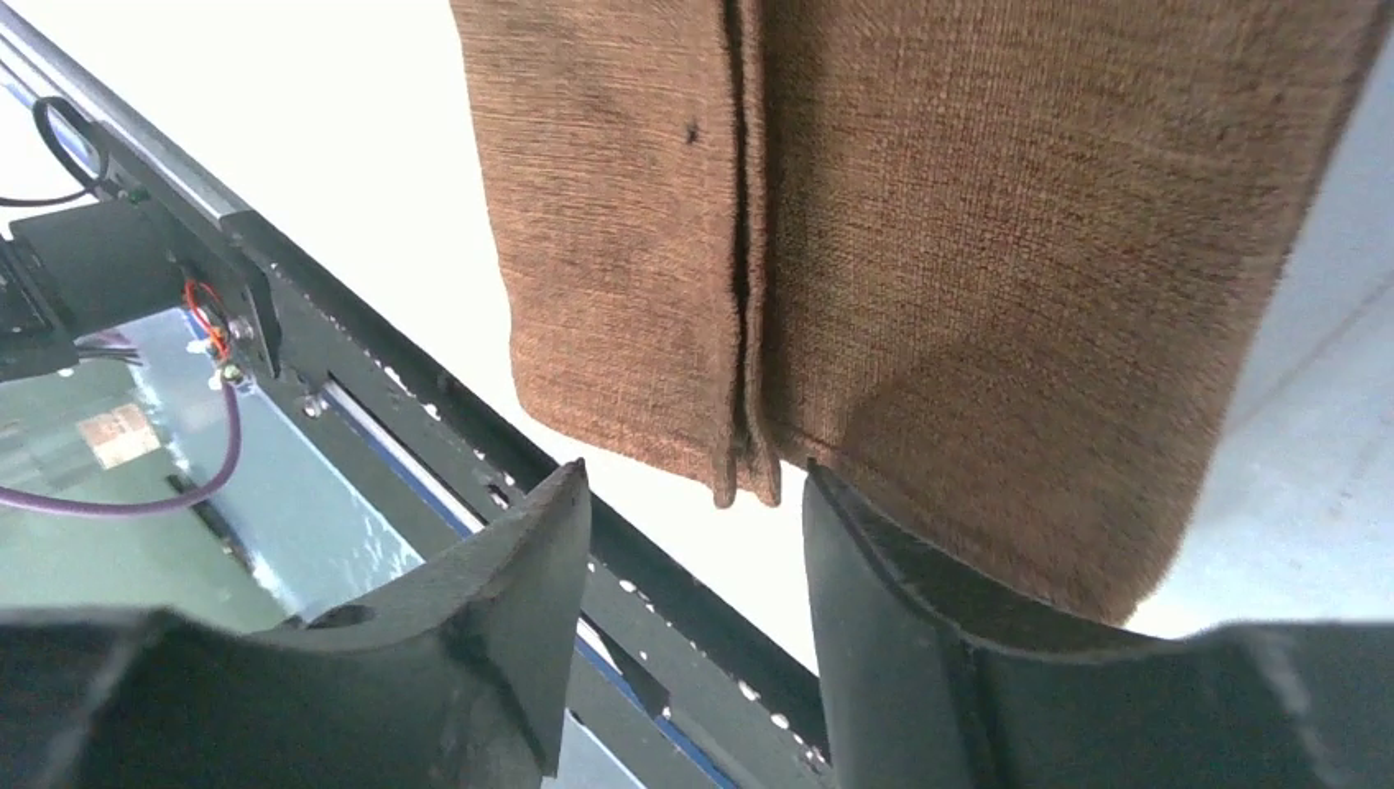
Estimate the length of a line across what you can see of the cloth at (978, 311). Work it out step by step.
Real size ≈ 15.7 cm
Opposite edges: (512, 311), (1263, 311)
Size in the image = 1263 − 512 = 751 px
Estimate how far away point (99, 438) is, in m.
0.691
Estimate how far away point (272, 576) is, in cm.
71.4
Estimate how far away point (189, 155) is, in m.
0.357
